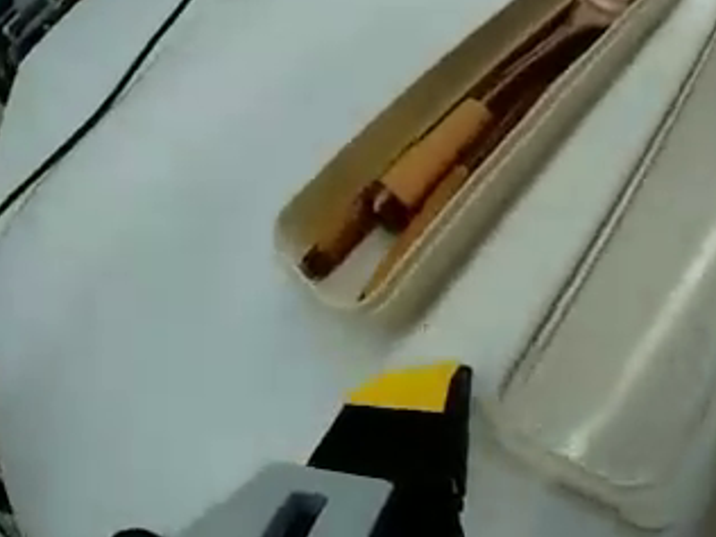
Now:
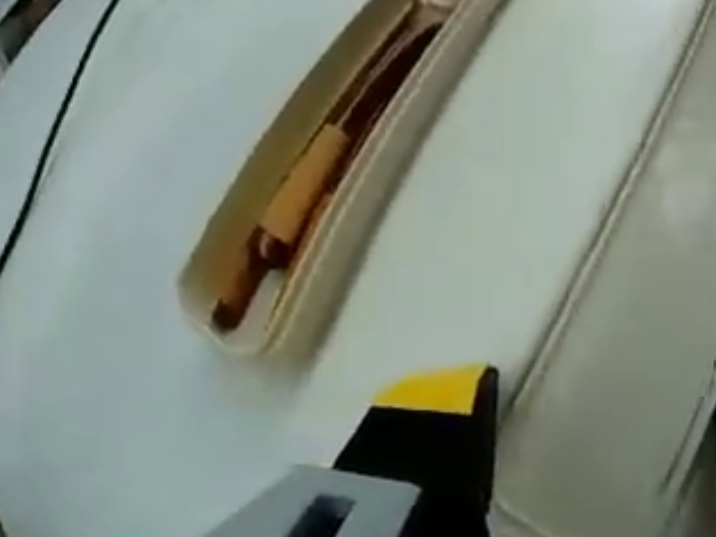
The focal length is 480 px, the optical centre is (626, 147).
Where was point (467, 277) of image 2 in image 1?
[597, 276]
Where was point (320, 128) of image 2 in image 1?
[461, 101]
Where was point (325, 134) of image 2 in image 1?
[466, 108]
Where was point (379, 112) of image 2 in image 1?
[534, 96]
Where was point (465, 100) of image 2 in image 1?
[616, 105]
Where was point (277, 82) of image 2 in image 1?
[415, 46]
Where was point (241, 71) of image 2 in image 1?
[375, 27]
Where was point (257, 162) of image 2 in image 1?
[392, 116]
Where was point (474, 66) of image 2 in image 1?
[627, 74]
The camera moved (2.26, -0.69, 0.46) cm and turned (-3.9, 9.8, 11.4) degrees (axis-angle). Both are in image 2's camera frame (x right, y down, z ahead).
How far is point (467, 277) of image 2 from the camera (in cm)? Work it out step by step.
Match in image 1: (597, 276)
Lens distortion: too large to triangulate
Depth ≈ 13.8 cm
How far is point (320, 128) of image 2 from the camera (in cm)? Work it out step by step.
Match in image 1: (461, 101)
Lens distortion: too large to triangulate
Depth ≈ 15.4 cm
